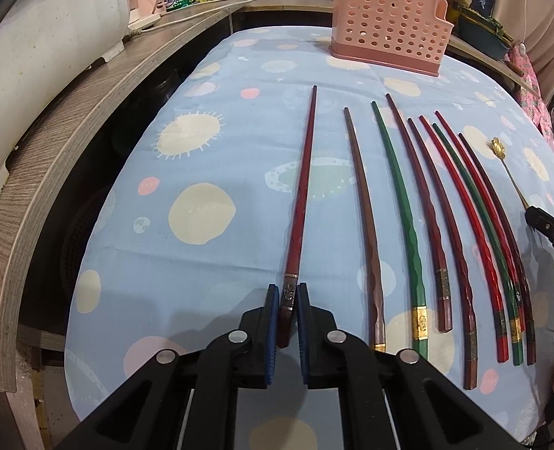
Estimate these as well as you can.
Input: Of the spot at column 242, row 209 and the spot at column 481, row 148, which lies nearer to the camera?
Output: spot at column 242, row 209
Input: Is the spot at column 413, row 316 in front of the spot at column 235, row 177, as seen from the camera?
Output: Yes
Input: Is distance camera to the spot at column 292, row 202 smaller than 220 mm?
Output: Yes
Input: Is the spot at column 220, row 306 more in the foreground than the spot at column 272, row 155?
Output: Yes
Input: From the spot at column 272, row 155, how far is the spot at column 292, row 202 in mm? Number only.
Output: 45
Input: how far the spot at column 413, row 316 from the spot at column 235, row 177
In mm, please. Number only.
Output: 149
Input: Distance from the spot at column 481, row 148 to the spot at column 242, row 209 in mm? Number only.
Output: 259
